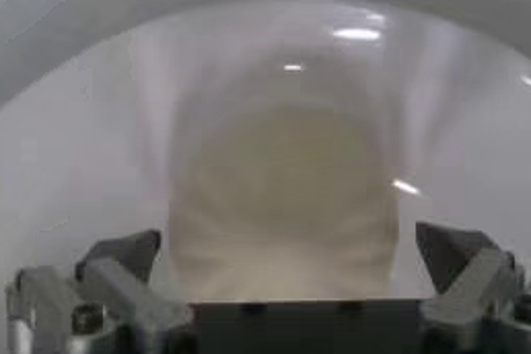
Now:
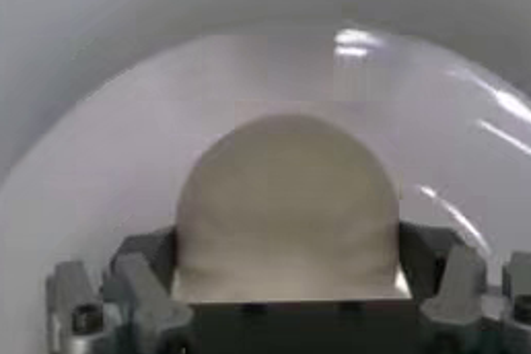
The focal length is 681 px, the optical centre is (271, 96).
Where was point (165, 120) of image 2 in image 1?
[132, 108]
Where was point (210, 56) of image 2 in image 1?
[188, 32]
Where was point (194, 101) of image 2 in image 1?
[167, 86]
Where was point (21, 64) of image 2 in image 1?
out of view
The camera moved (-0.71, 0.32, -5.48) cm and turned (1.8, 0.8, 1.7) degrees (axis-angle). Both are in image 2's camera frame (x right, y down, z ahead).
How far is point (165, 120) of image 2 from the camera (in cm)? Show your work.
Same point in image 1: (132, 108)
Lens distortion: small
Without the rotation = (132, 108) rotated by (-1.8, -0.8, -1.7) degrees = (123, 134)
Disparity in x = 123 - 165 = -42 px
Pixels from centre = 123 - 271 = -148 px
Depth = (focal length * move right - pixels from centre * move ahead) / disparity = (681 * (-0.71) - (-148) * (-5.48)) / (-42) = (-483.51 - 811.04) / (-42) = -1294.55 / (-42) = 30.8 cm
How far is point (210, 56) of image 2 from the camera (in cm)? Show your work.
Same point in image 1: (188, 32)
Lens distortion: small
Without the rotation = (188, 32) rotated by (-1.8, -0.8, -1.7) degrees = (177, 56)
Disparity in x = 177 - 210 = -33 px
Pixels from centre = 177 - 271 = -94 px
Depth = (focal length * move right - pixels from centre * move ahead) / disparity = (681 * (-0.71) - (-94) * (-5.48)) / (-33) = (-483.51 - 515.12) / (-33) = -998.63 / (-33) = 30.3 cm
